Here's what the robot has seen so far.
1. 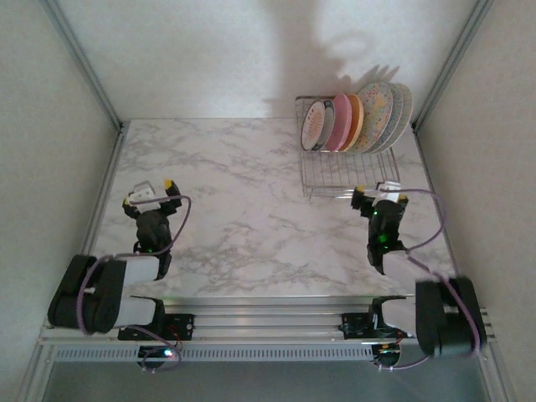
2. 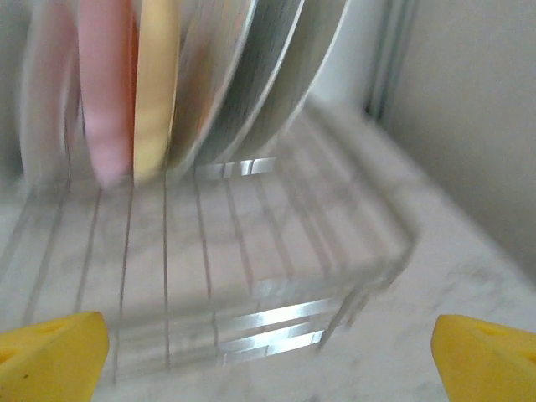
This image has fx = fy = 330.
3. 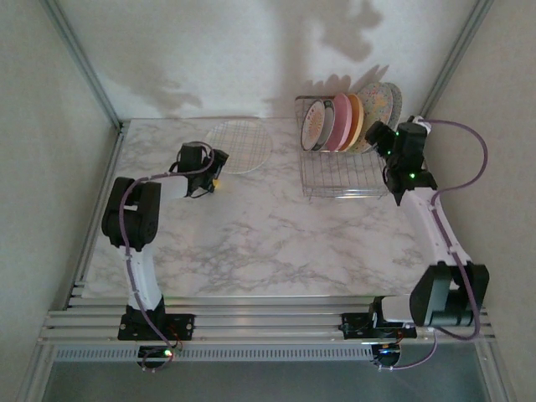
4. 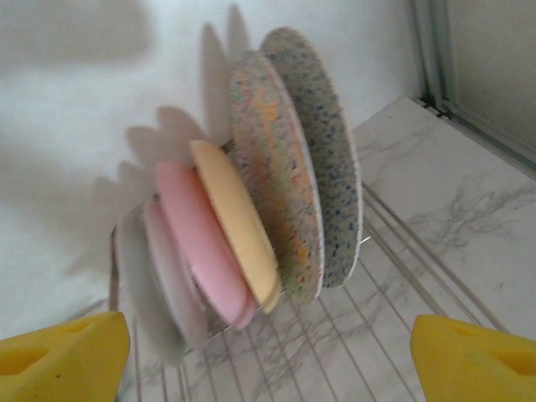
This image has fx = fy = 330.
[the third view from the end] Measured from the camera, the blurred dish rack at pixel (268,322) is 24.0 cm away.
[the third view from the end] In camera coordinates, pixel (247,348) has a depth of 22.5 cm.
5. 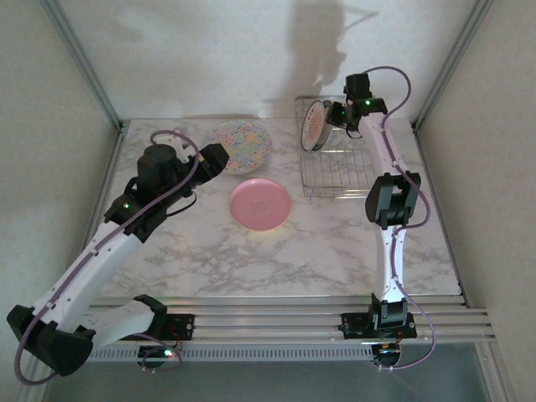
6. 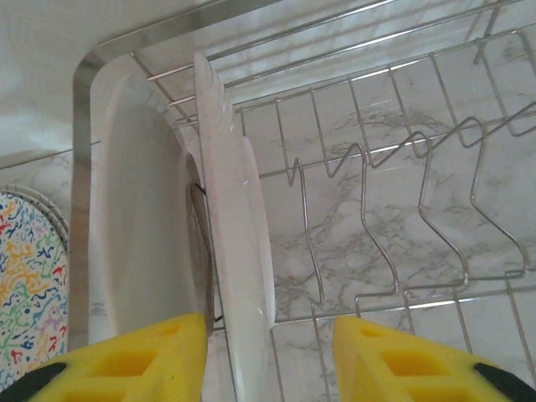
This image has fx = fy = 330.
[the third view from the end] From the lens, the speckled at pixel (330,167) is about 23.3 cm away.
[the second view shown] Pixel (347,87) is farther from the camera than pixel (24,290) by 26.2 cm.
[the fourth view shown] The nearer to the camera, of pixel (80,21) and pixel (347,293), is pixel (80,21).
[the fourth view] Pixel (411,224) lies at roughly 38.0 cm from the camera.
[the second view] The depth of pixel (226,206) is 33.9 cm.
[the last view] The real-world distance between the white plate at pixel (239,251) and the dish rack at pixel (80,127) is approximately 16.7 cm.
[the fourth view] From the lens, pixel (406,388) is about 29.6 cm away.
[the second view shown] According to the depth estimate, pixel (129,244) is 29.9 cm from the camera.
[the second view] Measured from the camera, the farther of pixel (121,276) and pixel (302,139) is pixel (302,139).
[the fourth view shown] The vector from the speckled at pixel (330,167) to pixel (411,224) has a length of 19.7 cm.
